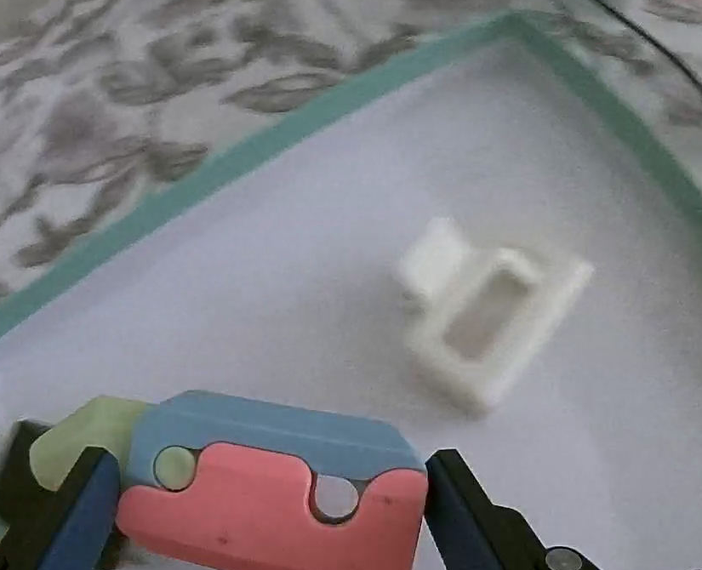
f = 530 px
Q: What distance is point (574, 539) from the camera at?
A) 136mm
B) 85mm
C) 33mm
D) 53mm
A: A
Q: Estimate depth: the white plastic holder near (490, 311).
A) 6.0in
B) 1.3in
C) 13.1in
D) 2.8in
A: A
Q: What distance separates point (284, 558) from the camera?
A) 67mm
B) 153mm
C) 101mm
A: C
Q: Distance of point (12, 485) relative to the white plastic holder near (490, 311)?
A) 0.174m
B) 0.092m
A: A
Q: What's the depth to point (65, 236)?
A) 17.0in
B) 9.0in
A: B
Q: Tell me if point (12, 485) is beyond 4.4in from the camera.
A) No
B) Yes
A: B
